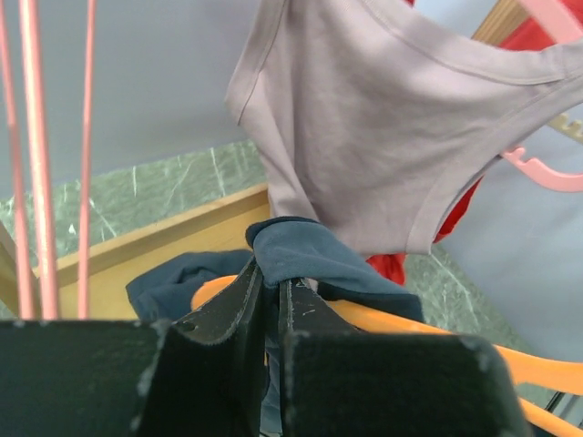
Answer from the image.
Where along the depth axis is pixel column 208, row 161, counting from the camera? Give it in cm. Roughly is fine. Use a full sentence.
The distance between the lens and pixel column 208, row 161 is 68 cm.
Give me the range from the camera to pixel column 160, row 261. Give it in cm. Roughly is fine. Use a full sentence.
The distance between the lens and pixel column 160, row 261 is 53 cm.
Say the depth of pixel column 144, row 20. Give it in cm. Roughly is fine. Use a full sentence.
The estimated depth of pixel column 144, row 20 from the camera is 45 cm.
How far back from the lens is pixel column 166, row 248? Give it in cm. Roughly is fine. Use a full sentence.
The picture puts pixel column 166, row 248 at a depth of 55 cm.
